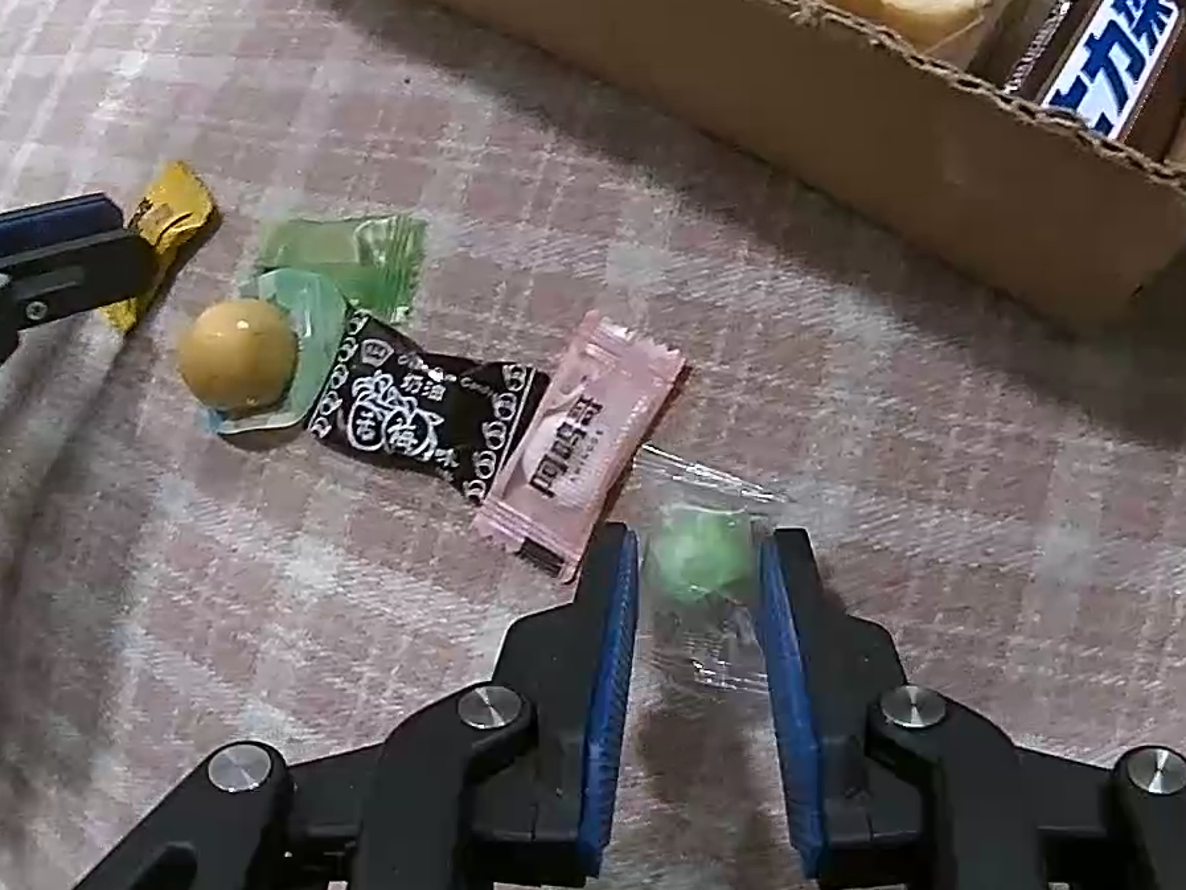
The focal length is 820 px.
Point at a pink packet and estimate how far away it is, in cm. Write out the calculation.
Position in the image: (614, 376)
Edges: (522, 550), (635, 335)
Size in pixels = √((635 − 522)² + (550 − 335)²) = 243 px
Real size ≈ 4.7 cm
Distance from the camera = focal length × real size / size in pixels = 820 × 4.7 / 243 = 15.9 cm
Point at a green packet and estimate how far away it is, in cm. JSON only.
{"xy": [370, 257], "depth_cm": 17.1}
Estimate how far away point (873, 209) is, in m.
0.15
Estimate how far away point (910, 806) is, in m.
0.07
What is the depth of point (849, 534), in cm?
14.2
